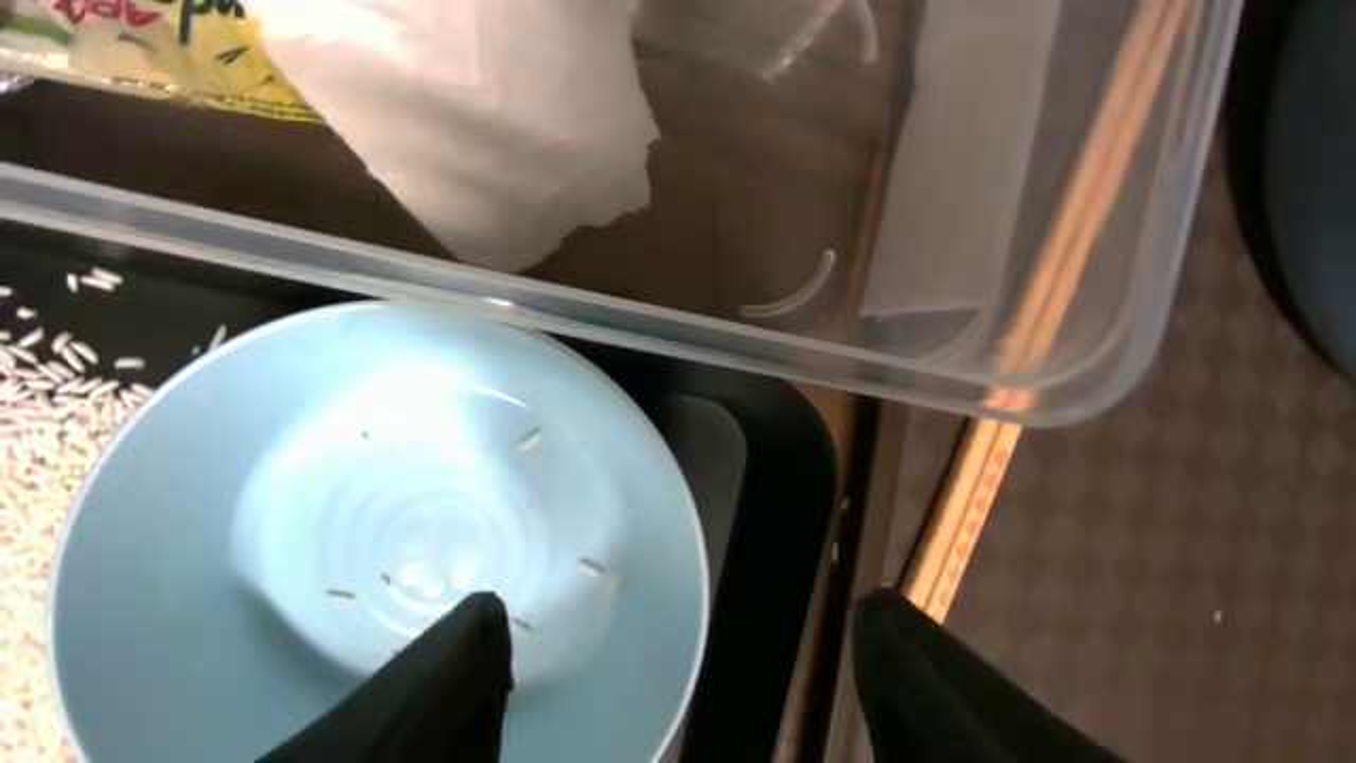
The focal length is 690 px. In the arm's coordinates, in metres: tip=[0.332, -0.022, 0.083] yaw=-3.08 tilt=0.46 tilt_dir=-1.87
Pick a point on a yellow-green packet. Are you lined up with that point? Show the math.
Yellow-green packet: pixel (172, 43)
Going straight down, the gripper lands at: (627, 516)
Error right in the image ~ -0.103 m
Error up in the image ~ 0.108 m
Image right, in the arm's axes = (cos(yaw), sin(yaw)) = (cos(-3.08), sin(-3.08)) = (-0.998, -0.062)
Image up, in the arm's axes = (-sin(yaw), cos(yaw)) = (0.062, -0.998)
Move = error right * image right + error up * image up = -0.103 * (-0.998, -0.062) + 0.108 * (0.062, -0.998) = (0.109, -0.101) m
Goal = tip + move = (0.332, -0.022) + (0.109, -0.101) = (0.441, -0.123) m
Length of the move = sqrt(0.109**2 + (-0.101)**2) = 0.149 m
Lined up (within 0.02 m)? 0.149 >= 0.02, so no
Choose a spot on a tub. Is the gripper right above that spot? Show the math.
Tub: pixel (1018, 338)
Going straight down, the gripper lands at: (627, 516)
Error right in the image ~ 0.060 m
Error up in the image ~ 0.040 m
Image right, in the arm's axes = (cos(yaw), sin(yaw)) = (cos(-3.08), sin(-3.08)) = (-0.998, -0.062)
Image up, in the arm's axes = (-sin(yaw), cos(yaw)) = (0.062, -0.998)
Move = error right * image right + error up * image up = 0.060 * (-0.998, -0.062) + 0.040 * (0.062, -0.998) = (-0.057, -0.044) m
Goal = tip + move = (0.332, -0.022) + (-0.057, -0.044) = (0.275, -0.066) m
Length of the move = sqrt((-0.057)**2 + (-0.044)**2) = 0.072 m
Lined up (within 0.02 m)? 0.072 >= 0.02, so no
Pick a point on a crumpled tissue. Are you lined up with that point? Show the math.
Crumpled tissue: pixel (488, 128)
Going straight down, the gripper lands at: (627, 516)
Error right in the image ~ -0.033 m
Error up in the image ~ 0.089 m
Image right, in the arm's axes = (cos(yaw), sin(yaw)) = (cos(-3.08), sin(-3.08)) = (-0.998, -0.062)
Image up, in the arm's axes = (-sin(yaw), cos(yaw)) = (0.062, -0.998)
Move = error right * image right + error up * image up = -0.033 * (-0.998, -0.062) + 0.089 * (0.062, -0.998) = (0.038, -0.087) m
Goal = tip + move = (0.332, -0.022) + (0.038, -0.087) = (0.370, -0.109) m
Length of the move = sqrt(0.038**2 + (-0.087)**2) = 0.095 m
Lined up (within 0.02 m)? 0.095 >= 0.02, so no
